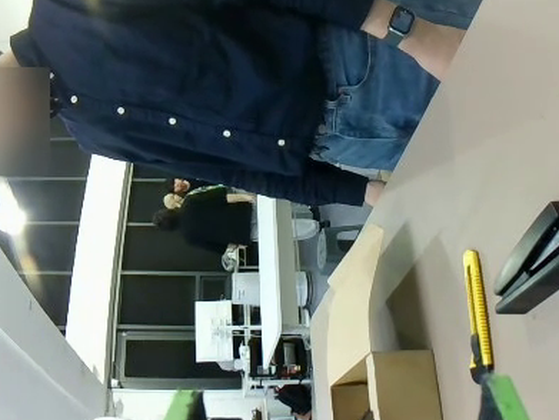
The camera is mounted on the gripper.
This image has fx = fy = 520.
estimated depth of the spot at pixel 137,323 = 628.8 centimeters
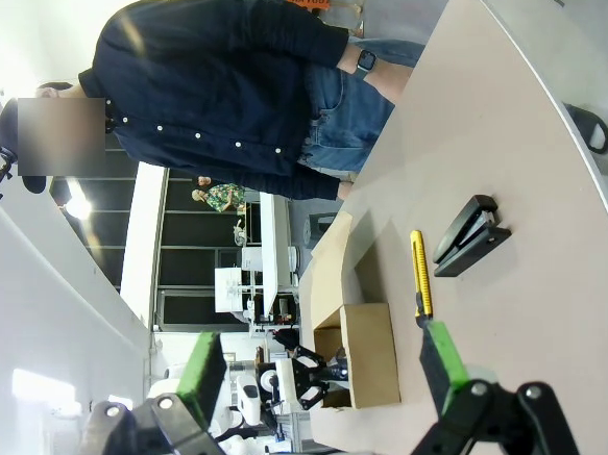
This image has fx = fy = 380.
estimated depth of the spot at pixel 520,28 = 122.2 centimeters
